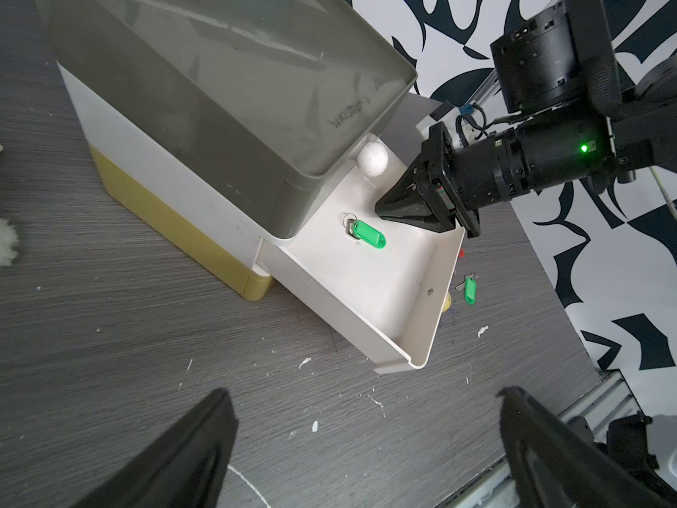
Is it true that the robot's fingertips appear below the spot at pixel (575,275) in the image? yes
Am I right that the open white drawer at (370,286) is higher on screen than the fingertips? yes
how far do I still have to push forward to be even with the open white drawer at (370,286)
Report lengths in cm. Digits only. 20.1
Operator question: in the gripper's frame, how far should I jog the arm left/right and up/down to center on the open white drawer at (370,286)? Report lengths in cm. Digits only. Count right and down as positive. 0.9, 9.4
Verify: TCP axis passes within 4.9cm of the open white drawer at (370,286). no
